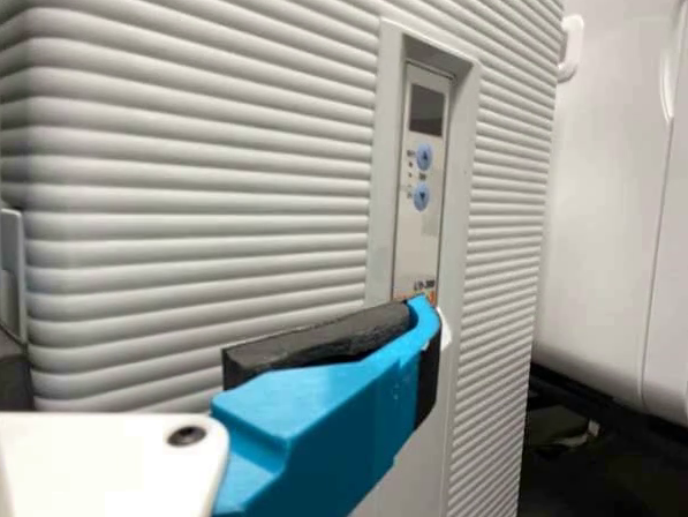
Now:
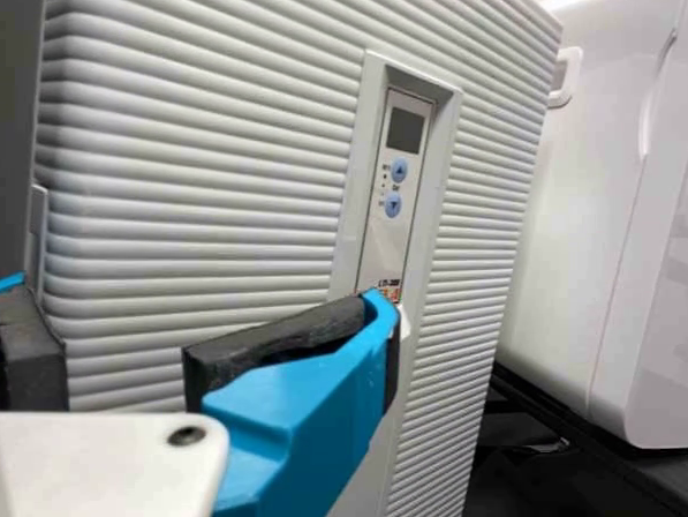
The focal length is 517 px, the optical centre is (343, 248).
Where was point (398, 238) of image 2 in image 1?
[429, 233]
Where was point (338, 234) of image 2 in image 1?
[369, 234]
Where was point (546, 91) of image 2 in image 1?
[556, 63]
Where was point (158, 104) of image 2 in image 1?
[150, 90]
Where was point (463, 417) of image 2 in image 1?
[508, 425]
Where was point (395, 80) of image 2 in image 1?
[412, 52]
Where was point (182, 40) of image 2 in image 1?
[173, 10]
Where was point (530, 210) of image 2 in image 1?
[550, 193]
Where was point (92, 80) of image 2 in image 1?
[67, 63]
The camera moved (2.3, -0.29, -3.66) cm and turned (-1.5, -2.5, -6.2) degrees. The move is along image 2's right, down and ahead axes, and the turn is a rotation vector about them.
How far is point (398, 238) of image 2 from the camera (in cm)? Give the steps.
In image 1: (429, 233)
Lens distortion: small
With the camera's turn undone = (429, 233) rotated by (1.5, 2.5, 6.2) degrees = (454, 230)
Parallax in x = 454 − 398 = 56 px
Pixels from centre = 454 − 343 = 111 px
Depth = (focal length × move right − pixels from centre × move ahead) / parallax = (517 × 2.3 − 111 × (-3.66)) / 56 = (1189.1 − (-406.26)) / 56 = 1595.36 / 56 = 28.5 cm
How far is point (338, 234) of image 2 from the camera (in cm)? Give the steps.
In image 1: (369, 234)
Lens distortion: small
With the camera's turn undone = (369, 234) rotated by (1.5, 2.5, 6.2) degrees = (394, 225)
Parallax in x = 394 − 338 = 56 px
Pixels from centre = 394 − 343 = 51 px
Depth = (focal length × move right − pixels from centre × move ahead) / parallax = (517 × 2.3 − 51 × (-3.66)) / 56 = (1189.1 − (-186.66)) / 56 = 1375.76 / 56 = 24.6 cm
